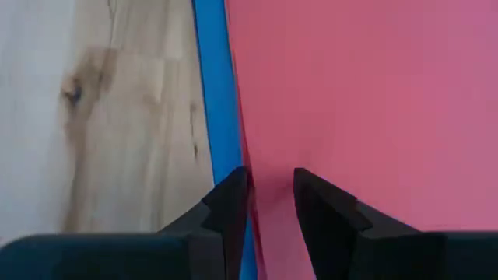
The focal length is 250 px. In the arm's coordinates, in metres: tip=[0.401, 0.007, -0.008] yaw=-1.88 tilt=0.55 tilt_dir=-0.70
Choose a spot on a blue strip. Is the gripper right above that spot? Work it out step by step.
Blue strip: at (214, 93)
Spot straight below the gripper: (269, 182)
Error right in the picture ≈ -0.026 m
Error up in the picture ≈ 0.039 m
Picture right, in the arm's axes = (cos(yaw), sin(yaw)) = (cos(-1.88), sin(-1.88)) = (-0.304, -0.953)
Picture up, in the arm's axes = (-sin(yaw), cos(yaw)) = (0.953, -0.304)
Move = error right * picture right + error up * picture up = -0.026 * (-0.304, -0.953) + 0.039 * (0.953, -0.304) = (0.045, 0.013) m
New position = tip + move = (0.401, 0.007) + (0.045, 0.013) = (0.446, 0.020) m
Length of the move = sqrt(0.045^2 + 0.013^2) = 0.047 m
Lined up (within 0.02 m)? 0.047 >= 0.02, so no
